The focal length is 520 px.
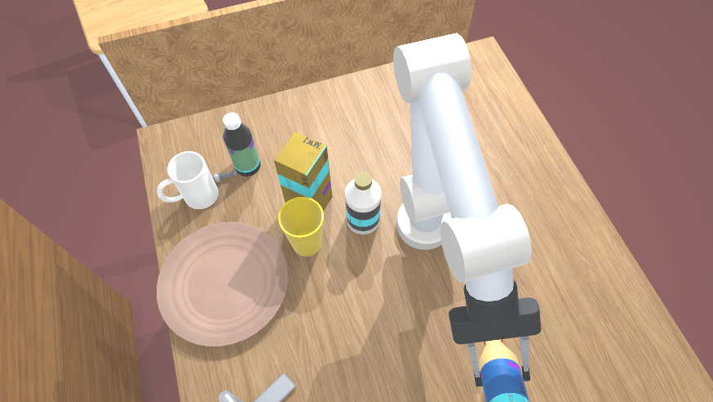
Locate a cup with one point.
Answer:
(303,223)

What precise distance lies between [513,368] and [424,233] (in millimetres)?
295

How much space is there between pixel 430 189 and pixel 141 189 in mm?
1581

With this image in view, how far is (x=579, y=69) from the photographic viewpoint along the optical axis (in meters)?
2.374

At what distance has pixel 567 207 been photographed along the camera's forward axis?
3.392 feet

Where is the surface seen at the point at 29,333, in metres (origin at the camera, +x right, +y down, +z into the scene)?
(-0.721, 0.292, 1.158)

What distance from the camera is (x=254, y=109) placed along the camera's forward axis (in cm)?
115.9

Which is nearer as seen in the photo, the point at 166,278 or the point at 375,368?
the point at 375,368

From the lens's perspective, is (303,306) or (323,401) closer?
(323,401)

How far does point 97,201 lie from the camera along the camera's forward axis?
6.800 ft

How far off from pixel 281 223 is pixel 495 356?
16.20 inches

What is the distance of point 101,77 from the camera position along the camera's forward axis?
93.78 inches

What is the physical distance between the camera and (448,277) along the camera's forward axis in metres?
0.967

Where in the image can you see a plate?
(222, 283)

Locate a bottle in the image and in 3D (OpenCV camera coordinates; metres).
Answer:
(502, 376), at (0.211, 0.254, 0.756)

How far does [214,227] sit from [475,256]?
1.839 ft

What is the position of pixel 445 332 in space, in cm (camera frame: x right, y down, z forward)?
(15.6, 23.2, 91.8)

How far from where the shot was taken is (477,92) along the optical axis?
117.6cm

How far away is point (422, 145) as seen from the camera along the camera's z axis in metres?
0.801

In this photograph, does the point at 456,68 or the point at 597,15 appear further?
the point at 597,15
